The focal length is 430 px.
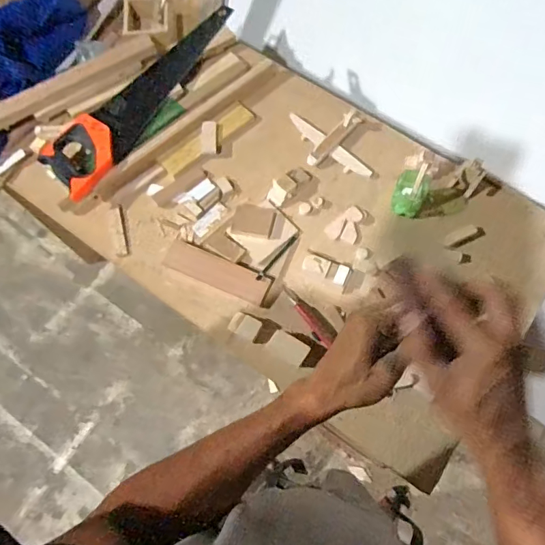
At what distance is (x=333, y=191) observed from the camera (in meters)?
0.82

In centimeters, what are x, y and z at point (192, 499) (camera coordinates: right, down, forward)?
(-6.8, 19.6, 37.1)

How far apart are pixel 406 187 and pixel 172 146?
44.8cm

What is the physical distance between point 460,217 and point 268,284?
37.1 centimetres

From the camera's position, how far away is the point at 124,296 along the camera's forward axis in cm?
163.5

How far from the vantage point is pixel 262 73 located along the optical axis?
915mm

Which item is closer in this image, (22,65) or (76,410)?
(22,65)

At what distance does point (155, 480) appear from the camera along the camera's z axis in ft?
1.26

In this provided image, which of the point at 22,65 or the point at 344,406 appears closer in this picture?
the point at 344,406

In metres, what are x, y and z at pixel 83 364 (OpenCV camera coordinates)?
(-0.646, 0.322, 1.540)

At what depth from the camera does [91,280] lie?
5.492ft

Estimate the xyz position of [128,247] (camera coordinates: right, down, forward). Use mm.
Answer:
(-257, -42, 811)

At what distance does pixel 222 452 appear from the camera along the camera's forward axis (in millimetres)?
390

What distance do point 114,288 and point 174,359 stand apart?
1.206 feet

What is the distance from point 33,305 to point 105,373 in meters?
0.41

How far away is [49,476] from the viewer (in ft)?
4.71

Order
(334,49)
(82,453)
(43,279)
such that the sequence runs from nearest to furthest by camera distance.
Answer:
1. (334,49)
2. (82,453)
3. (43,279)

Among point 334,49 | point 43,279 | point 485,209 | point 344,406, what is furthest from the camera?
point 43,279

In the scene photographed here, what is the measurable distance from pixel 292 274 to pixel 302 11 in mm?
873

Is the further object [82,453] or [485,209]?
[82,453]

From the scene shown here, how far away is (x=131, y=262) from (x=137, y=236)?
0.05 meters

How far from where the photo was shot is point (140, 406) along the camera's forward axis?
1.48 m

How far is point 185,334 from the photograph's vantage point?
5.007 ft
